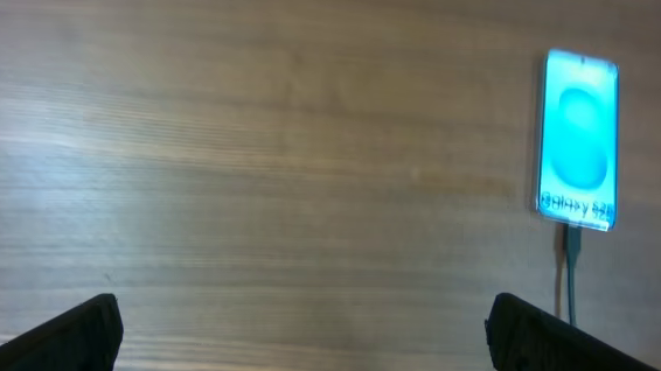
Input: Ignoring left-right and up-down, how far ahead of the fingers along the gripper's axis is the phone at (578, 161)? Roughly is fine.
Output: 0.22 metres
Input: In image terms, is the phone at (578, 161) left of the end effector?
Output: no
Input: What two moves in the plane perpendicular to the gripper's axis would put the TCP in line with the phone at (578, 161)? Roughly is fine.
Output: right: 0.23 metres, down: 0.05 metres
